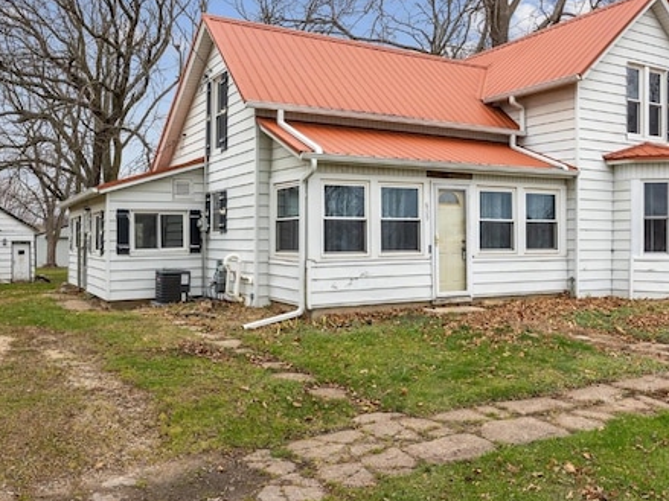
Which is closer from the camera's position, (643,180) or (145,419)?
(145,419)

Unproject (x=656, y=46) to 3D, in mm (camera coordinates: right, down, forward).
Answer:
(7354, -4673, 14360)

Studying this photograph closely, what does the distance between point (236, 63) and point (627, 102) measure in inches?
338

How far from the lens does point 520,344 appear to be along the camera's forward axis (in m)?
8.11

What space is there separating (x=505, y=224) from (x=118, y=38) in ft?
54.6

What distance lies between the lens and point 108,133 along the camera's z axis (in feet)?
76.4

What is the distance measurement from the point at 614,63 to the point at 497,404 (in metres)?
10.7

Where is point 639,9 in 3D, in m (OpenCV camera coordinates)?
(6.59, -5.21, 13.56)

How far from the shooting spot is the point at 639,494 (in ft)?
12.6

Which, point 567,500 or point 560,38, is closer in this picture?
point 567,500

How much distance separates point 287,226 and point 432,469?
759cm

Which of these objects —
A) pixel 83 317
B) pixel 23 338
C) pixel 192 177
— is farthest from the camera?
pixel 192 177

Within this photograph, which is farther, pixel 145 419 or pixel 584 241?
pixel 584 241

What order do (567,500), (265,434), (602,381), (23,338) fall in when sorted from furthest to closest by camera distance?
1. (23,338)
2. (602,381)
3. (265,434)
4. (567,500)

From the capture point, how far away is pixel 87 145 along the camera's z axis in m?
25.6

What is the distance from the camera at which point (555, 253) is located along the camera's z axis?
1337 centimetres

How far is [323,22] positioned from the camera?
25.8m

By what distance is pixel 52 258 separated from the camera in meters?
41.2

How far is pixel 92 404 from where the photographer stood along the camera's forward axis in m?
5.76

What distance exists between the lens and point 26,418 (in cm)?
532

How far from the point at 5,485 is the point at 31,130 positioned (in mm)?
22537

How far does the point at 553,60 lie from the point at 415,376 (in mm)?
10256

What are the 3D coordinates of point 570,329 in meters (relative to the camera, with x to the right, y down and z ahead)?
(3.59, 1.20, 9.62)
